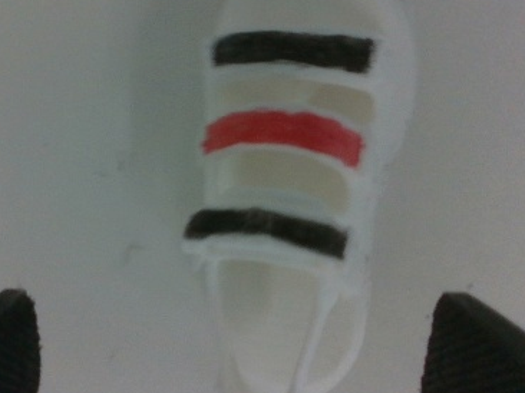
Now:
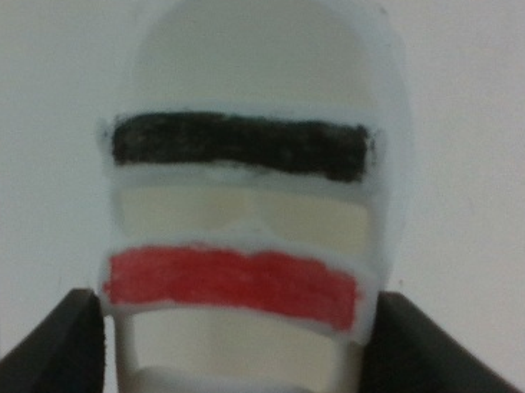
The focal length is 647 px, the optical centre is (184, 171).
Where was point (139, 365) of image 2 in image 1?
moved
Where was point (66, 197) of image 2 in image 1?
out of view
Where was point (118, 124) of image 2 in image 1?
moved
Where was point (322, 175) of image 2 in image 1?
moved
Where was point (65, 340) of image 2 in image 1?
on the gripper
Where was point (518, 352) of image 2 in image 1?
out of view
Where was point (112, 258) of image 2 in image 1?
moved
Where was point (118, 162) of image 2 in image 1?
moved
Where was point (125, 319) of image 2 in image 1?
moved
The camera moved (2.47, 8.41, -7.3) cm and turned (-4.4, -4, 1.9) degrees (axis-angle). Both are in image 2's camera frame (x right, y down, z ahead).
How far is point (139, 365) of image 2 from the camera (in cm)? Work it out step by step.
In image 1: it moved, so can't triangulate
Estimated depth ≈ 10.4 cm
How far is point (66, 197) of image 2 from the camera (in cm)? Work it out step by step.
In image 1: out of view, so can't triangulate
Estimated depth ≈ 35.5 cm
